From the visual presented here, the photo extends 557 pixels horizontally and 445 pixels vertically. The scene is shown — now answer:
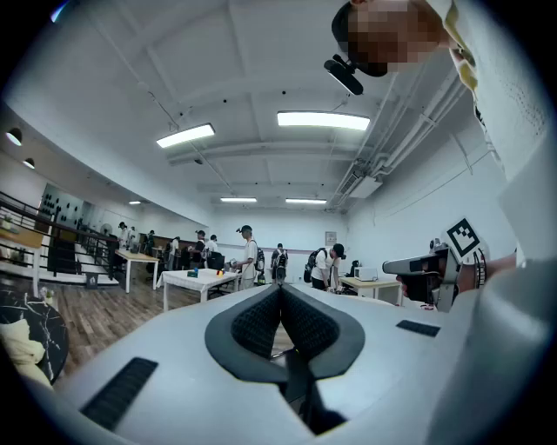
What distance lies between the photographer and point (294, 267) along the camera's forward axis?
5376 mm

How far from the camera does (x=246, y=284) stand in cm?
221.8

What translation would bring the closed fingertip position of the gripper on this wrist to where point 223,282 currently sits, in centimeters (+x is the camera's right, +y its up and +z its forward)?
(-97.7, -101.2, 196.6)

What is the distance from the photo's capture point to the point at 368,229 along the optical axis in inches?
148.68

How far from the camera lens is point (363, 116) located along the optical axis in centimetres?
135.4

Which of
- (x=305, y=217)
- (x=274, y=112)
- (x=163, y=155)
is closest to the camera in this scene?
(x=274, y=112)

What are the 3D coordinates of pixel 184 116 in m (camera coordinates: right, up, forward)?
(-2.149, 2.408, 2.136)

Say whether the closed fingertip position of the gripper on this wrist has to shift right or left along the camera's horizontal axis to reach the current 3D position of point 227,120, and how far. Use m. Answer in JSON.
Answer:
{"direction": "left", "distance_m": 1.147}

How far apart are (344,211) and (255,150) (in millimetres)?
4568

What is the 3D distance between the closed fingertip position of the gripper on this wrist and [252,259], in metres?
2.269

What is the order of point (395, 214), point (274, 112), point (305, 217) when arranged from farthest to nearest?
point (305, 217), point (395, 214), point (274, 112)

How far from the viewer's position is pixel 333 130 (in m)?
2.437

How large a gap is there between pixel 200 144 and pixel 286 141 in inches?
93.07

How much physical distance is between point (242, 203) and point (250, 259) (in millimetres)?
4212

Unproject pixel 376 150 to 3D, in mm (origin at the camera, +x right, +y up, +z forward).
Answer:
(2321, 1683, 2464)

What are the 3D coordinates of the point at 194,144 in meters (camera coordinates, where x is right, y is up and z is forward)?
(-2.342, 2.144, 2.977)

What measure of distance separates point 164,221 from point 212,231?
3.429m

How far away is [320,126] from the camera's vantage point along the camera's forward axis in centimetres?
239.7

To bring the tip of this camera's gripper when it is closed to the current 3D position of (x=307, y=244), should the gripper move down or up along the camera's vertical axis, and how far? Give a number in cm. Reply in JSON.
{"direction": "down", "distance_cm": 95.1}

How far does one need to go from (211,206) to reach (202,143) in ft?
12.202

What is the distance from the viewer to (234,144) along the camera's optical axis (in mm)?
3051

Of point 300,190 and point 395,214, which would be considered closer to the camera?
point 395,214

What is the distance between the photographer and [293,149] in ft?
10.031

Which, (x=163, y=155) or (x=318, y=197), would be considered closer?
(x=163, y=155)

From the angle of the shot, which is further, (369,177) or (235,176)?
(235,176)

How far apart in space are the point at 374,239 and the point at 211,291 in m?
5.139

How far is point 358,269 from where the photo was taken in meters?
2.576
